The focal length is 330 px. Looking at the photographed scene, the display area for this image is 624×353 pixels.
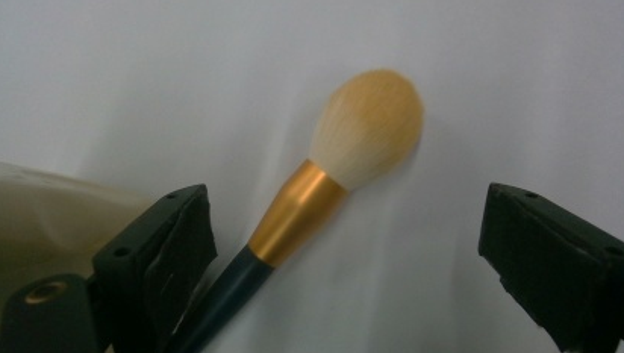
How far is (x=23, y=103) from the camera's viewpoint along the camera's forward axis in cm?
17.8

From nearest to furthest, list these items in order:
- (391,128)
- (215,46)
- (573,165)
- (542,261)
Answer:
1. (542,261)
2. (391,128)
3. (573,165)
4. (215,46)

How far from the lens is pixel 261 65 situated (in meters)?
0.171

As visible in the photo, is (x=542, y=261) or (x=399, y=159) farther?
(x=399, y=159)

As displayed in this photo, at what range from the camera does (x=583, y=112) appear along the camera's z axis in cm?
15.4

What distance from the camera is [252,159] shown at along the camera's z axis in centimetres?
16.3

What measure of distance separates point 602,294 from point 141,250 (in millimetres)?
88

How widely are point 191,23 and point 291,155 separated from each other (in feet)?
0.303

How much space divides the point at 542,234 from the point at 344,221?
9.0cm

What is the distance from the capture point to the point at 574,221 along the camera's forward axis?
0.071 meters

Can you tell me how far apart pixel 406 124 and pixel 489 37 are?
78 mm

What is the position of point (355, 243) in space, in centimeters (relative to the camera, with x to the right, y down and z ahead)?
(2.0, 3.1, 15.3)

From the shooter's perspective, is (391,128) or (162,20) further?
(162,20)

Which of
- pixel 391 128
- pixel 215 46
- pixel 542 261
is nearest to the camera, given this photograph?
pixel 542 261

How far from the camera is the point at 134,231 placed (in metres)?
0.073

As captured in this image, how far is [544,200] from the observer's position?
81 mm

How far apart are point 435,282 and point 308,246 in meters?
0.060

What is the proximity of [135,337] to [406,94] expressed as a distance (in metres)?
0.116

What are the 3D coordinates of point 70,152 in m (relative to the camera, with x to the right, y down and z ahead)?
(-0.127, -0.013, 0.172)

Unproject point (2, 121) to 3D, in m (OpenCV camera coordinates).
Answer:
(-0.168, -0.030, 0.178)

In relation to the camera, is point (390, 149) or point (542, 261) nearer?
point (542, 261)

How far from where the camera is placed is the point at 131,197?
162mm

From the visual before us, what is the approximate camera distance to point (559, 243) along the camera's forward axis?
0.068 m
